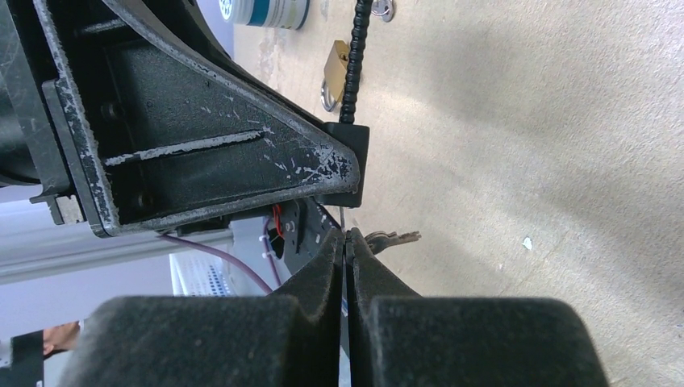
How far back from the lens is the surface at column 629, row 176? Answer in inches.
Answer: Roughly 4.9 inches.
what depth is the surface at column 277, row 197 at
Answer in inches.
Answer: Roughly 4.7 inches.
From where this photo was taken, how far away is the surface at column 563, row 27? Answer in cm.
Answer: Roughly 13.8 centimetres.
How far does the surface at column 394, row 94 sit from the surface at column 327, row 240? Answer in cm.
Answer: Roughly 14.6 centimetres.
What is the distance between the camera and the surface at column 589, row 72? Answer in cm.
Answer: Roughly 13.2 centimetres.
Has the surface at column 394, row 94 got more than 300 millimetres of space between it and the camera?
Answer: No.
